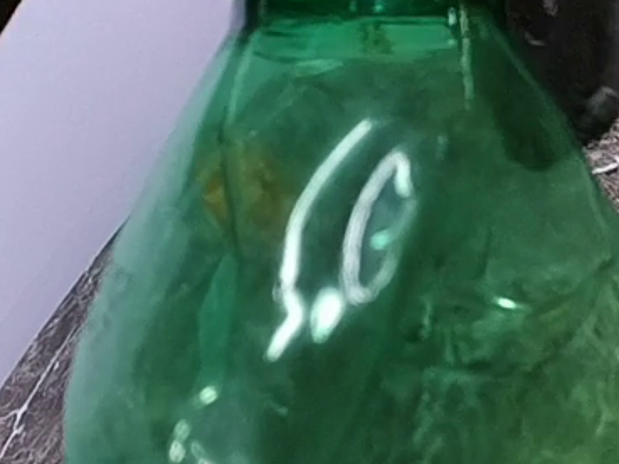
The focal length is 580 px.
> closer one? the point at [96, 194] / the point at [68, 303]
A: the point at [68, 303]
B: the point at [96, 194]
A: the point at [68, 303]
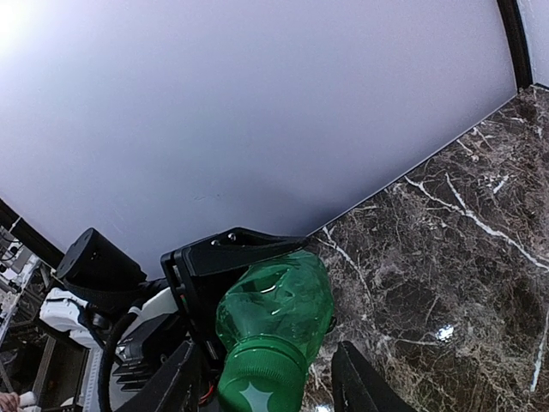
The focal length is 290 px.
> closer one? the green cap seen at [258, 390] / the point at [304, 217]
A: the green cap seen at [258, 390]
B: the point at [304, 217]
A: the green cap seen at [258, 390]
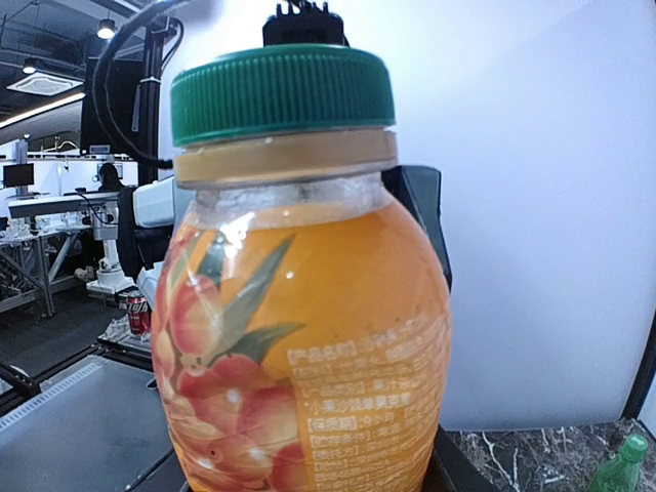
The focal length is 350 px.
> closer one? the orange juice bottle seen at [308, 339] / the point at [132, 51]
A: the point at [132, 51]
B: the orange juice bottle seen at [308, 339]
B: the orange juice bottle seen at [308, 339]
